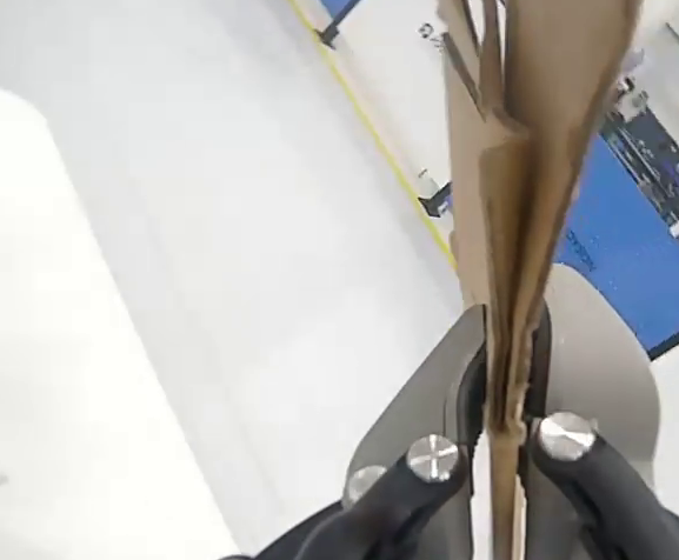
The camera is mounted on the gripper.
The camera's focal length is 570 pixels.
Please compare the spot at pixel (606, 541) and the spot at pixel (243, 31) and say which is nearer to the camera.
The spot at pixel (606, 541), it seems.
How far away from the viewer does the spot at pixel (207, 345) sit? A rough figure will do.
Its depth is about 1.8 metres.
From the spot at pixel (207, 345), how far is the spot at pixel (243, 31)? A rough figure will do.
Somewhere around 2.3 metres.
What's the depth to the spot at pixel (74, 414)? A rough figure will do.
About 0.6 metres.
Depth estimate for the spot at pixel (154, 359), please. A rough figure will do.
Its depth is about 1.7 metres.
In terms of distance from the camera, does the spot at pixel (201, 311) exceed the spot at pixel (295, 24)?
no
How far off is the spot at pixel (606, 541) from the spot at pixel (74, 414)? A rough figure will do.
0.7 metres or so.
